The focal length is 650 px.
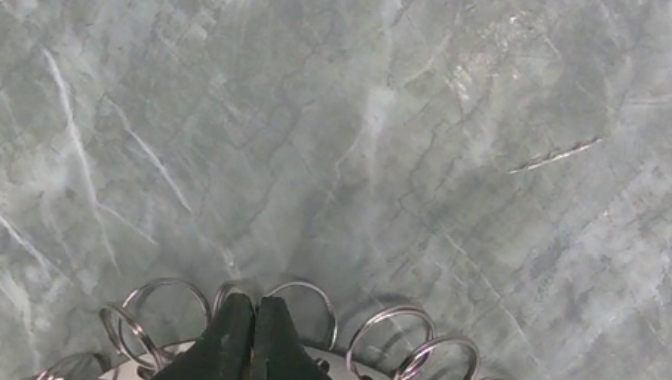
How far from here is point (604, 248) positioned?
0.150 meters

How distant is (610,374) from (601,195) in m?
0.045

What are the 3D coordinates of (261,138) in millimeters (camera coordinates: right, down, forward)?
(-17, -12, 148)

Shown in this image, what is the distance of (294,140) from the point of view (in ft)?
0.484

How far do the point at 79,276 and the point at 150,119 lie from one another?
0.150 ft

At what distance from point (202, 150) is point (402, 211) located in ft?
0.159

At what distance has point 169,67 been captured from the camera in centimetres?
14.5

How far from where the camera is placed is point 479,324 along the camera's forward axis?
15.6 centimetres

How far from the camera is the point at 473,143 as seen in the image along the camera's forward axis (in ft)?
0.478

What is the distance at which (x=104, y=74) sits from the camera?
146mm

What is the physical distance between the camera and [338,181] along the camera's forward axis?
14.9cm

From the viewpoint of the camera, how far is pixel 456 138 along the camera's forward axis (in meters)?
0.146

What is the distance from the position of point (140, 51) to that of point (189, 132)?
0.021 metres

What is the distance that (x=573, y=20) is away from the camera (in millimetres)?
139

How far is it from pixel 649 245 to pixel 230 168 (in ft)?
0.314

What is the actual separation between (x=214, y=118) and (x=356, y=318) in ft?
0.193

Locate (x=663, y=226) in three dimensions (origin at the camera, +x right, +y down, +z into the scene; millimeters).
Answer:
(72, 8, 148)

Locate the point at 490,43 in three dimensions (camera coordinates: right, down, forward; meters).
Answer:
(0.032, -0.030, 0.141)
